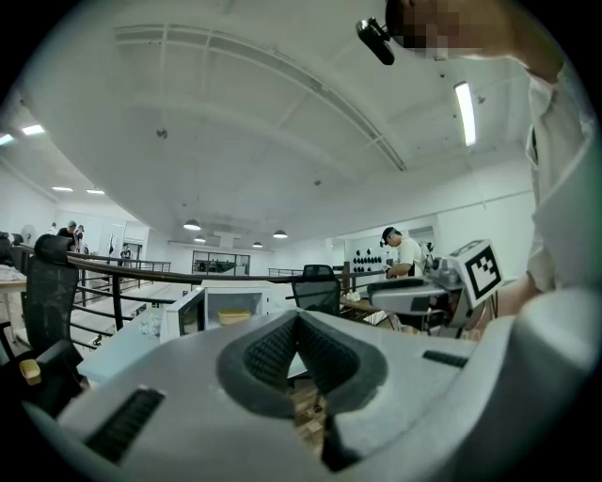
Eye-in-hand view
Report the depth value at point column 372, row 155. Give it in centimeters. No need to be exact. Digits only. 284
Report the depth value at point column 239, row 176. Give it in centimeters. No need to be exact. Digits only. 359
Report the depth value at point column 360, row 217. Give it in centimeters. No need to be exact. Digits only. 400
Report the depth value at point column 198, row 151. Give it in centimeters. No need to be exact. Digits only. 248
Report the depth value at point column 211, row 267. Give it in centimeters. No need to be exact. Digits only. 594
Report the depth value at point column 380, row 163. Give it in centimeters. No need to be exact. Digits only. 306
